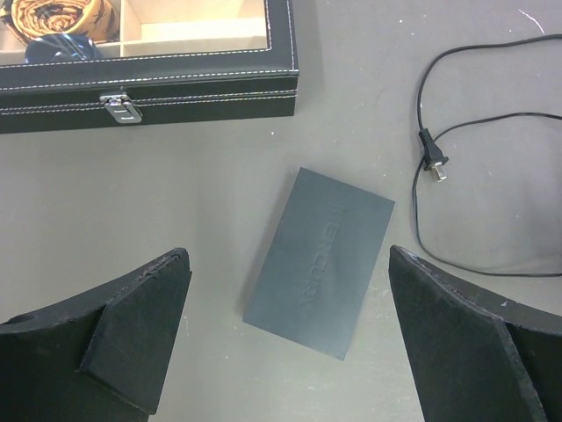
Operator: In order to align with the dark grey switch box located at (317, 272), should the arm translate left or right?
Robot: Should be right.
Operator: The dark grey switch box: how far in front of the fingers, along the direction the hand points?
Robot: That'd be 8.3 centimeters.
